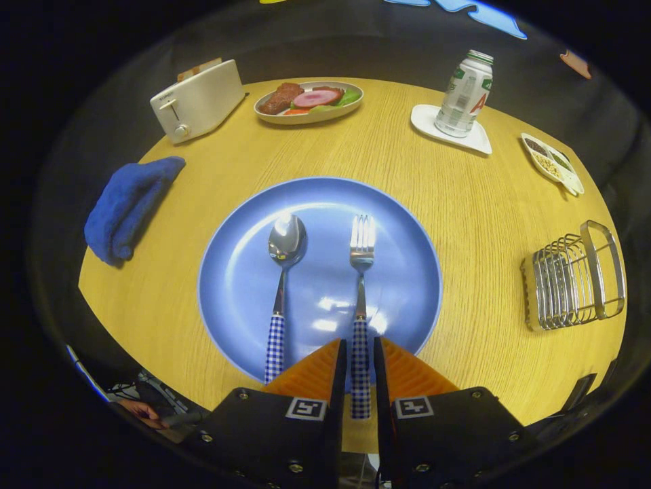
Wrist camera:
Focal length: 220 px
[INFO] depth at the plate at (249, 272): 190 millimeters.
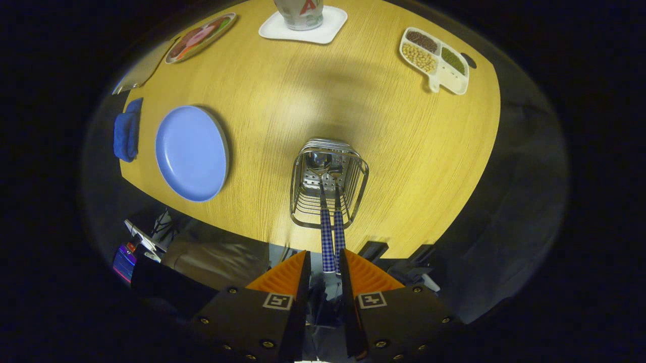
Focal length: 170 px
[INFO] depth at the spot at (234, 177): 271 millimeters.
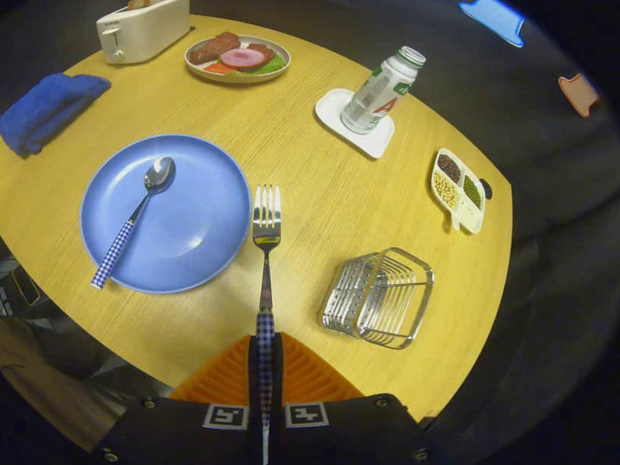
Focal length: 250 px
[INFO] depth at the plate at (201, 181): 284 millimeters.
